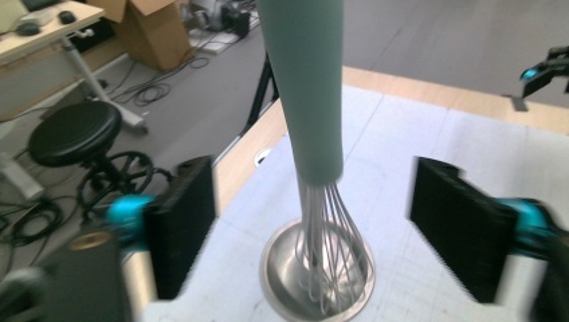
proximity winner the point at (x=164, y=86) vs the point at (x=23, y=28): The point at (x=23, y=28).
true distance the point at (x=524, y=46) to the point at (x=164, y=86): 2.30 meters.
the point at (x=321, y=305) z distance from camera: 0.34 meters.
camera-to-point at (x=524, y=46) distance: 1.80 meters.
the point at (x=184, y=74) observed depth: 2.01 meters.
the point at (x=44, y=19) distance from lens: 1.19 meters.
